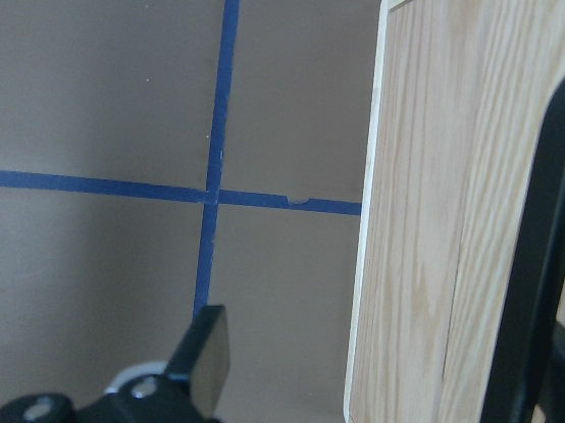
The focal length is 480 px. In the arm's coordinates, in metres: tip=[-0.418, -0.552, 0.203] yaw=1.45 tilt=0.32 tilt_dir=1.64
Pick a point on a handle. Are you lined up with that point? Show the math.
Handle: at (540, 265)
Where the gripper would land: (272, 218)
Gap right in the image ≈ 0.024 m
Gap up in the image ≈ 0.030 m (measured in the arm's xy plane; from this camera angle, the point appears below the landing spot)
Image right, in the arm's axes = (cos(yaw), sin(yaw)) = (cos(1.45), sin(1.45)) = (0.121, 0.993)
Image up, in the arm's axes = (-sin(yaw), cos(yaw)) = (-0.993, 0.121)
Move = gap right × image right + gap up × image up = 0.024 × (0.121, 0.993) + 0.030 × (-0.993, 0.121) = (-0.027, 0.027) m
Goal = tip + move = (-0.418, -0.552) + (-0.027, 0.027) = (-0.445, -0.525) m
Distance to move = √((-0.027)² + 0.027²) = 0.038 m
Lined up (within 0.02 m)? 0.038 ≥ 0.02, so no
